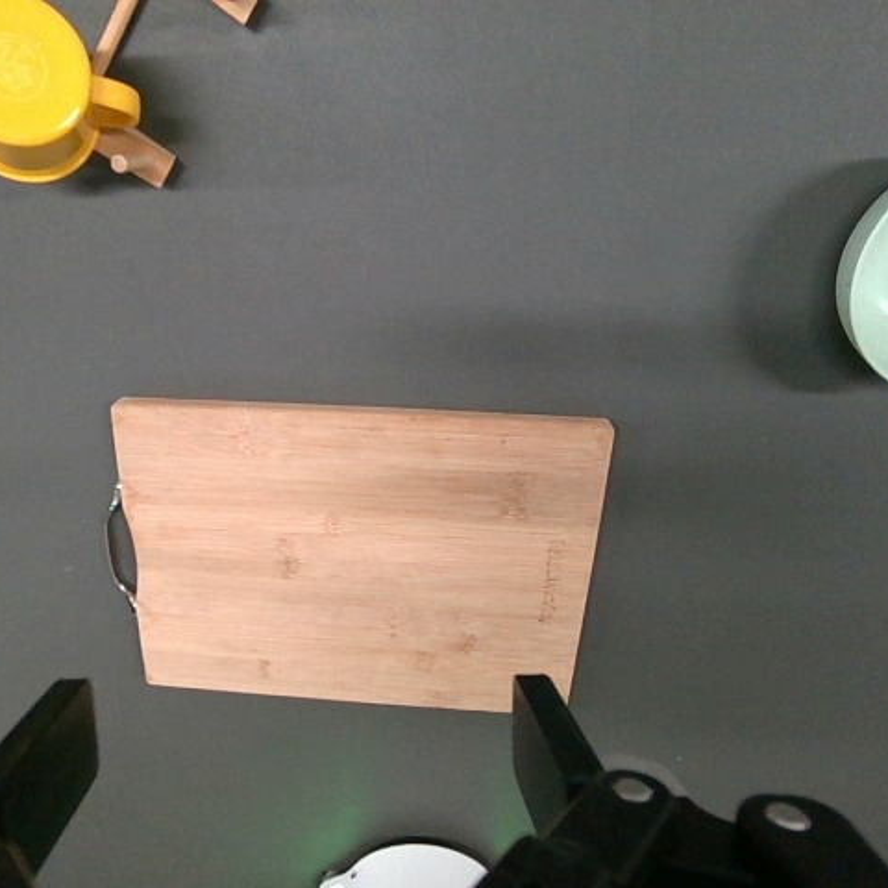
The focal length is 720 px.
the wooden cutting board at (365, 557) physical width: 32.7 centimeters.
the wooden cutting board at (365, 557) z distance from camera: 50.4 centimeters.
